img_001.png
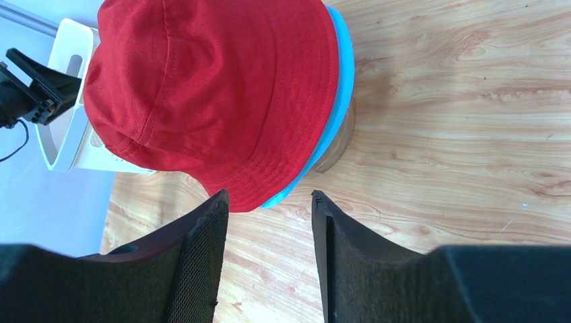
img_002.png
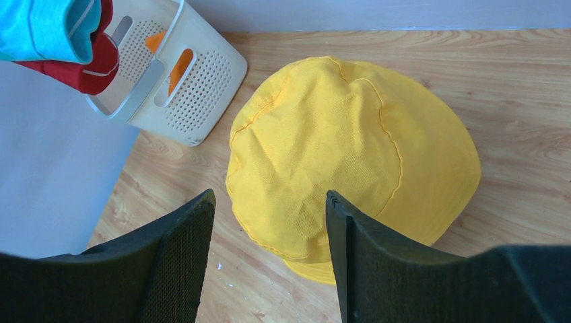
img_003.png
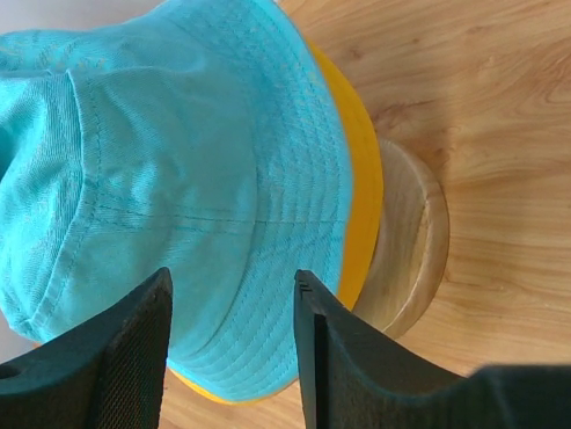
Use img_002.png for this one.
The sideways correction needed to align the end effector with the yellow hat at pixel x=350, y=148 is 1.9 inches right.
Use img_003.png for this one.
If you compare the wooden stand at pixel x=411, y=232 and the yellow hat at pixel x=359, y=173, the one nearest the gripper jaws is the yellow hat.
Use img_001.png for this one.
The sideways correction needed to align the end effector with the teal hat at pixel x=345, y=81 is 2.2 inches right.
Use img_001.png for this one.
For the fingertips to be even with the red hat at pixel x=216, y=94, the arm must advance 3.2 inches.
